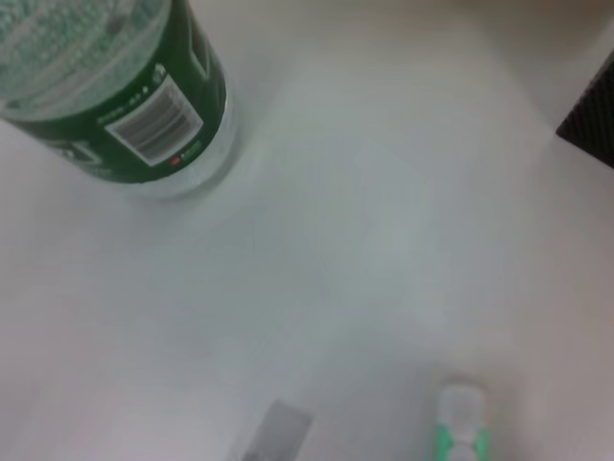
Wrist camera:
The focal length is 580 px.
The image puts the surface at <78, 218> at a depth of 214 mm.
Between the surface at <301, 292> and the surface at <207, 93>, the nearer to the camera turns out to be the surface at <207, 93>.
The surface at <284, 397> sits 193 mm from the camera.
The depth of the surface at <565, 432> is 183 mm.
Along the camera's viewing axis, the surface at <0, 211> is 217 mm out.
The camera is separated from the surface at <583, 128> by 190 mm.
